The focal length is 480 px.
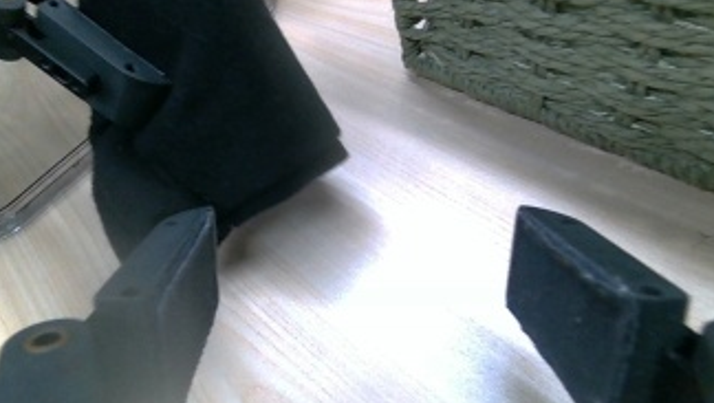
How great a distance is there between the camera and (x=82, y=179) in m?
0.213

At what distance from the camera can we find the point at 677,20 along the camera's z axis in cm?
11.7

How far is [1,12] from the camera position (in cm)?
11.7

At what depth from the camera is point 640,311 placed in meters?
0.067

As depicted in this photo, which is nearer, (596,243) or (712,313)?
(596,243)

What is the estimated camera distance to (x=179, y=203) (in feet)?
0.475

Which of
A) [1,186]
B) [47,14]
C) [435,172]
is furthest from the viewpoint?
[1,186]

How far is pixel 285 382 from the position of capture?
0.451 ft

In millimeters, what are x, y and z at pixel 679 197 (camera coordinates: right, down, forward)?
(91, -1, 143)

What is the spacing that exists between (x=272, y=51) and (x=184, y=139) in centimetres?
3.7

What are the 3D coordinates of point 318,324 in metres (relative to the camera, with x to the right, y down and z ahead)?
(-0.012, 0.038, 0.146)

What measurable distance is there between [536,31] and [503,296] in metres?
0.077

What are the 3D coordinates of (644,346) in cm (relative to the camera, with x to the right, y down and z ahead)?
(3.9, 2.0, 6.8)

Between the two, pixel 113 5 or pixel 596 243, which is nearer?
pixel 596 243

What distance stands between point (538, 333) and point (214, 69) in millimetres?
103

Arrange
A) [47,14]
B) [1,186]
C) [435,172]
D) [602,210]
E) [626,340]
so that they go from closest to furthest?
[626,340]
[47,14]
[602,210]
[435,172]
[1,186]

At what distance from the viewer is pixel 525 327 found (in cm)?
9.5

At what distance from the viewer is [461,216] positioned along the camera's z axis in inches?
6.14

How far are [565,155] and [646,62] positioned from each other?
0.128ft

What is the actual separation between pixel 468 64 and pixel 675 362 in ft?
0.416

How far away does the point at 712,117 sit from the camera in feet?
0.413

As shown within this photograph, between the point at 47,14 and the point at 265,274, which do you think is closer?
the point at 47,14

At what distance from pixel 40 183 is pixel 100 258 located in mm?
63
